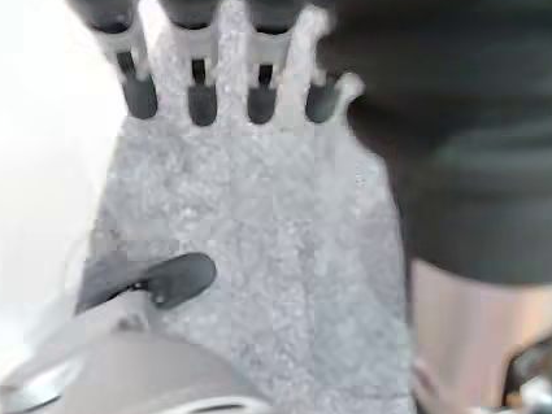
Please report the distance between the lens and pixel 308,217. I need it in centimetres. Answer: 67.5 cm
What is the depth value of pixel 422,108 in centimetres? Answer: 5.0 cm
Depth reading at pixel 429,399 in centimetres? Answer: 9.9 cm
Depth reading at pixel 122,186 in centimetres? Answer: 63.1 cm
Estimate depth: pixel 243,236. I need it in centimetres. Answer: 65.3 cm
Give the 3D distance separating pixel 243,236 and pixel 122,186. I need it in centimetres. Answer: 21.1 cm
